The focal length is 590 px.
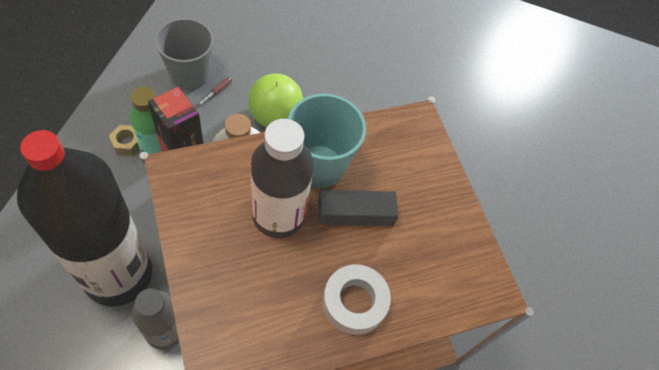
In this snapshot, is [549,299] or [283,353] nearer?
[283,353]

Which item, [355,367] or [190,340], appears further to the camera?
[355,367]

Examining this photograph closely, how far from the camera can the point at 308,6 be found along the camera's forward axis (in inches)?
40.26

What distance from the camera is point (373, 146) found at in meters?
0.626

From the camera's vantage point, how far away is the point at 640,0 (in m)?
2.212

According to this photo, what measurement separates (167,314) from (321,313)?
0.693 ft

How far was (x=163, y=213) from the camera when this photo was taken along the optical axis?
56.5 centimetres

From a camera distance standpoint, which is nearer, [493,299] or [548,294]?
[493,299]

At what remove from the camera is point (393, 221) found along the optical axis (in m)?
0.573

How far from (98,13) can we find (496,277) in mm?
1737

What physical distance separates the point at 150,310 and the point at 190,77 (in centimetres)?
38.4

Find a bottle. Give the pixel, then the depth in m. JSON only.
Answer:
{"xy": [281, 180], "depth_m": 0.473}

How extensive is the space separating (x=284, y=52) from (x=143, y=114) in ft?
0.984

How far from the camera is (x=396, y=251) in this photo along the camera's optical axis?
0.572 metres

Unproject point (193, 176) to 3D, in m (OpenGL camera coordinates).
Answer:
(-0.135, 0.008, -0.587)

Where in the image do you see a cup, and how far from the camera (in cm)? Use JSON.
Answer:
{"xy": [186, 47], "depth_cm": 91.4}

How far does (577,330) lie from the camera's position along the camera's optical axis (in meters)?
0.794

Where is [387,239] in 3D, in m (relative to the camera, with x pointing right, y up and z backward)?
(0.056, -0.053, -0.576)

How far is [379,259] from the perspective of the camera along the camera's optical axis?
56.6cm
